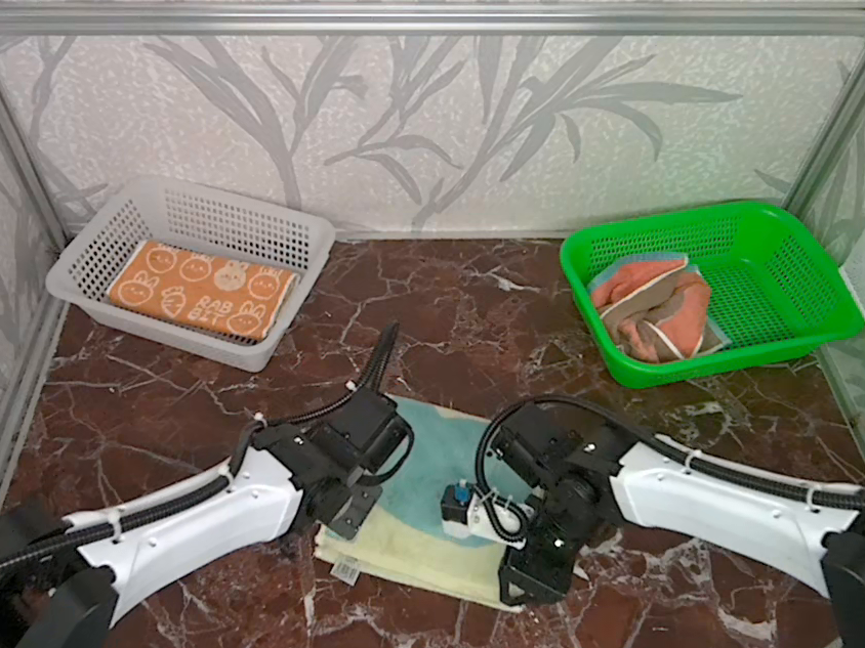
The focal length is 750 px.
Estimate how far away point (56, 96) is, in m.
1.075
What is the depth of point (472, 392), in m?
1.057
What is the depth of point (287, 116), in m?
1.111
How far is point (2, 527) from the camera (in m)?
0.460
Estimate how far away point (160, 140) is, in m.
1.144
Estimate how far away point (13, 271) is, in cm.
115.0
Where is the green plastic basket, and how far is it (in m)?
(777, 292), 1.159 m
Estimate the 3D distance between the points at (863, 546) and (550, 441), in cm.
29.4
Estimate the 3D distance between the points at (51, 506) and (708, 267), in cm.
100.8
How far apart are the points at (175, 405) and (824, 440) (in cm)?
88.0
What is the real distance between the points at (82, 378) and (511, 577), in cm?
66.4
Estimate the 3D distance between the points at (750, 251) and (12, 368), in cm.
115.3
